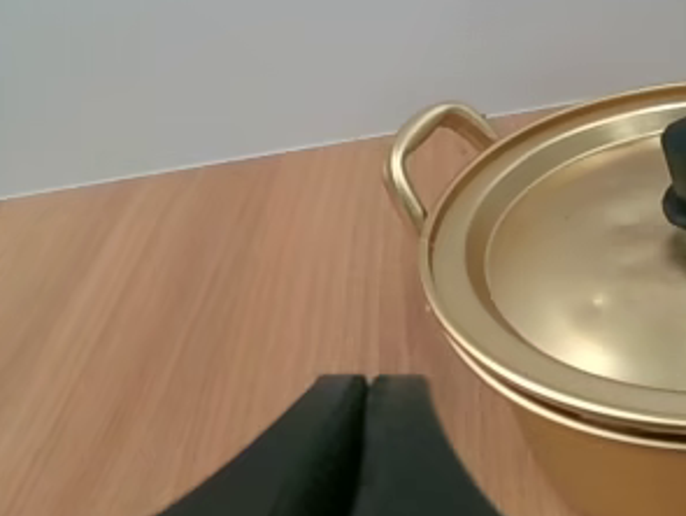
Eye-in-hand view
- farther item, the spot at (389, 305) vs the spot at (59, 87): The spot at (59, 87)
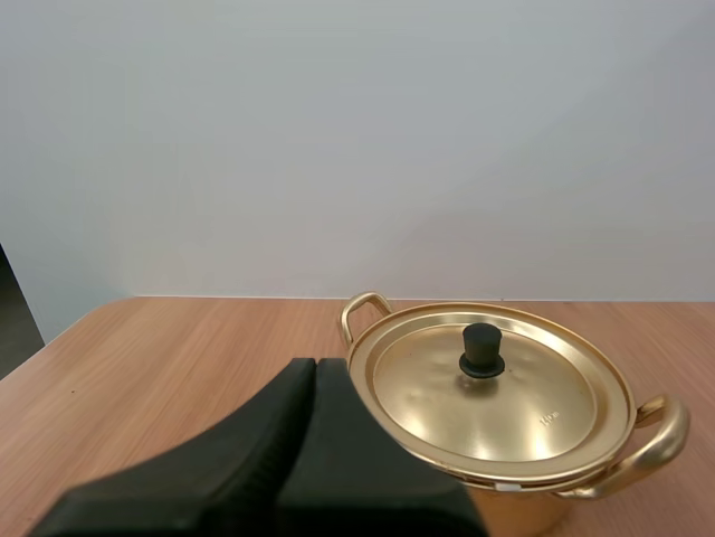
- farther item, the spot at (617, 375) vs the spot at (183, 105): The spot at (183, 105)
